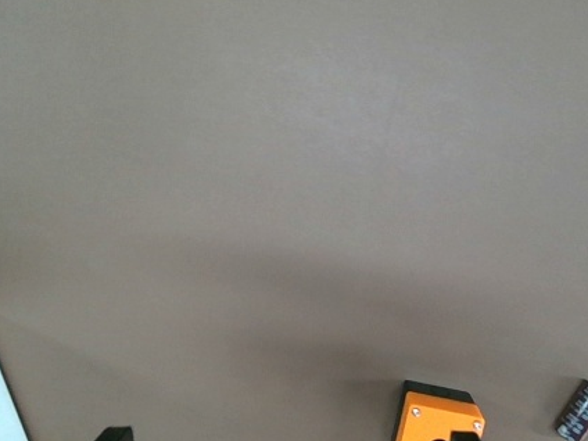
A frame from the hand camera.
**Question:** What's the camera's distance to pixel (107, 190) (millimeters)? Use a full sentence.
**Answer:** Pixel (107, 190) lies at roughly 560 mm from the camera.

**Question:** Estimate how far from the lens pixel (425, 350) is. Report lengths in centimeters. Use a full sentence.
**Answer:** In this image, the depth of pixel (425, 350) is roughly 53.7 cm.

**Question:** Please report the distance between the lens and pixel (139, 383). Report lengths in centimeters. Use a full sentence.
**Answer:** The estimated depth of pixel (139, 383) from the camera is 57.6 cm.

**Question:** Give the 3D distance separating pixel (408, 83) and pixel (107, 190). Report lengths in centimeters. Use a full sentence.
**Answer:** A string stretched from pixel (408, 83) to pixel (107, 190) would measure 31.8 cm.

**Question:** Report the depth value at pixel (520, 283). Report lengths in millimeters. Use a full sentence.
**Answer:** Along the camera's viewing axis, pixel (520, 283) is 519 mm out.

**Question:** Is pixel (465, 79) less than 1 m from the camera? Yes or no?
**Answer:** yes

